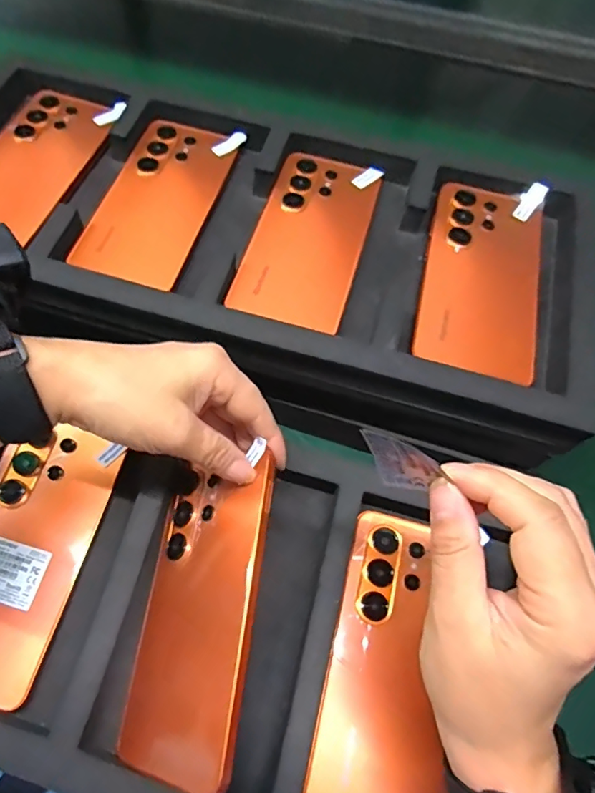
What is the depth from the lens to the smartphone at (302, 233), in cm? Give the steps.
Opposite edges: (329, 158), (280, 322)
Actual size across the view ≈ 12.3 cm
Size in pixels = √((329 - 280)² + (322 - 158)²) = 171 px
Focal length ≈ 500 px
Distance = focal length · actual size / size in pixels = 500 · 12.3 / 171 = 36.0 cm
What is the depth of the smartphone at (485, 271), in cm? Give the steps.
Opposite edges: (497, 191), (468, 371)
Actual size across the view ≈ 12.7 cm
Size in pixels = √((497 - 468)² + (371 - 191)²) = 182 px
Distance = focal length · actual size / size in pixels = 500 · 12.7 / 182 = 34.9 cm
